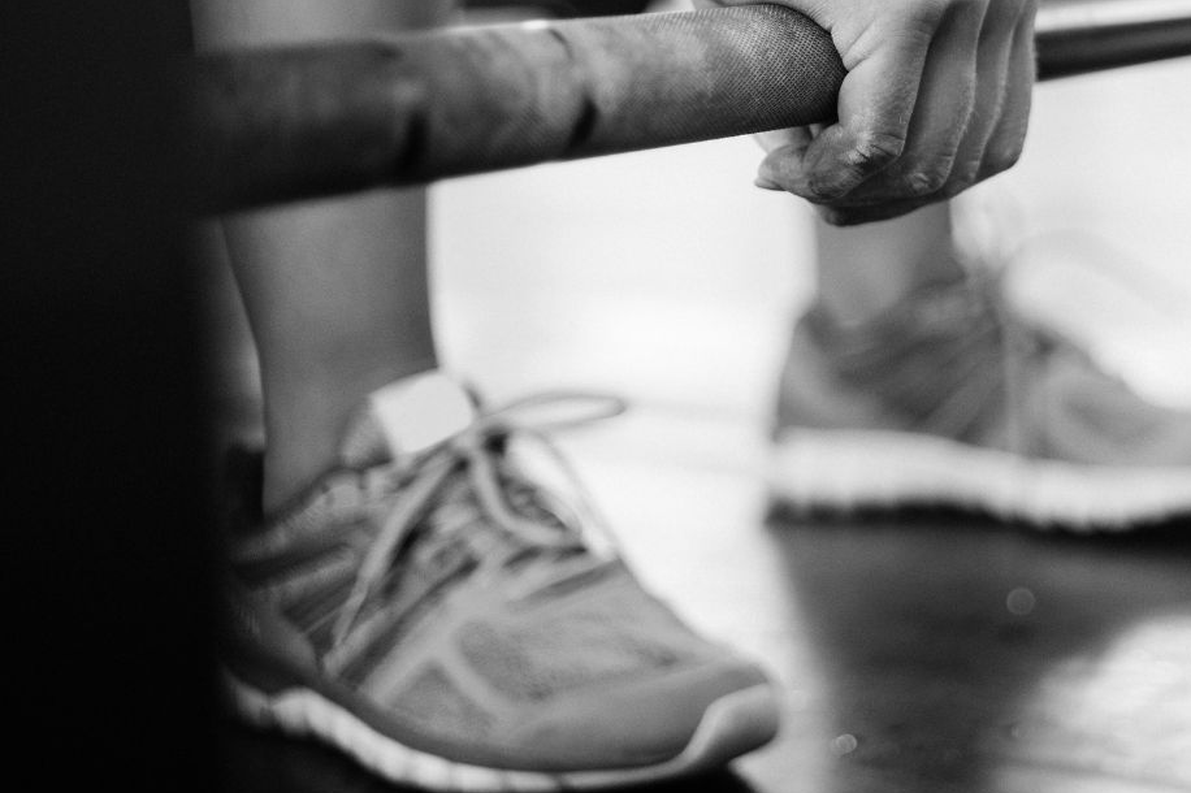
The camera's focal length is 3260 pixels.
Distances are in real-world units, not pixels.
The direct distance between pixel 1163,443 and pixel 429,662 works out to 1.6 feet.
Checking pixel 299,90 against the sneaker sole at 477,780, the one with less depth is pixel 299,90.
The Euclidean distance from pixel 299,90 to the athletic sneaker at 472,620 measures 1.4 feet.
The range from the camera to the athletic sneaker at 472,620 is 4.4 feet.
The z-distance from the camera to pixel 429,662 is 4.4 feet.
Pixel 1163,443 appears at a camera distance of 5.5 feet.
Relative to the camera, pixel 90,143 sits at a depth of 2.8 feet.
